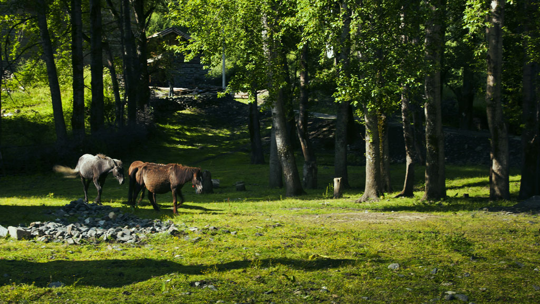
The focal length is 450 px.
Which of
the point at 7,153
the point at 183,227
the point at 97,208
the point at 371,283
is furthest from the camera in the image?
the point at 7,153

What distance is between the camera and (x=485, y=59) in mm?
20625

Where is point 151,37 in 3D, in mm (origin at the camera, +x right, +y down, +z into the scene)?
(-12415, -11973, 47031)

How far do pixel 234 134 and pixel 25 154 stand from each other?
25865 mm

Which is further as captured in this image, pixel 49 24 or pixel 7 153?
pixel 49 24

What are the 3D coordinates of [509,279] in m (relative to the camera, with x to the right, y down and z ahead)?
(4.52, 2.41, 8.47)

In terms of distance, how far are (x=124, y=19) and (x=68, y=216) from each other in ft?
88.5

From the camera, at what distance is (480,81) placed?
1779 inches

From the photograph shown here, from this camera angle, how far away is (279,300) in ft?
24.7

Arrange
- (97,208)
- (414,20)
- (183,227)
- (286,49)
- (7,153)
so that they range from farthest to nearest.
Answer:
1. (7,153)
2. (286,49)
3. (414,20)
4. (97,208)
5. (183,227)

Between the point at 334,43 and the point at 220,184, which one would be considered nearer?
the point at 334,43

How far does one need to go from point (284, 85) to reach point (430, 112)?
649cm

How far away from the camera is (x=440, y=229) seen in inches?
516

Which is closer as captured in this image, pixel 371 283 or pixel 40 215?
pixel 371 283

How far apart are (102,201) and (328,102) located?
5050cm

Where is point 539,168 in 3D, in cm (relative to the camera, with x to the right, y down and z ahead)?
(1250, 77, 2083)

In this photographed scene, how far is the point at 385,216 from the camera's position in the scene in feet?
52.2

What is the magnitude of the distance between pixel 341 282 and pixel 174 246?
4533 millimetres

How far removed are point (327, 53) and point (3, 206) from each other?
1557cm

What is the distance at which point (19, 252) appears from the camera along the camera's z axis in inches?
397

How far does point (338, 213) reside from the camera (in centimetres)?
1678

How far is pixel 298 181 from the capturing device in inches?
908

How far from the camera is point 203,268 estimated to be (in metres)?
9.11
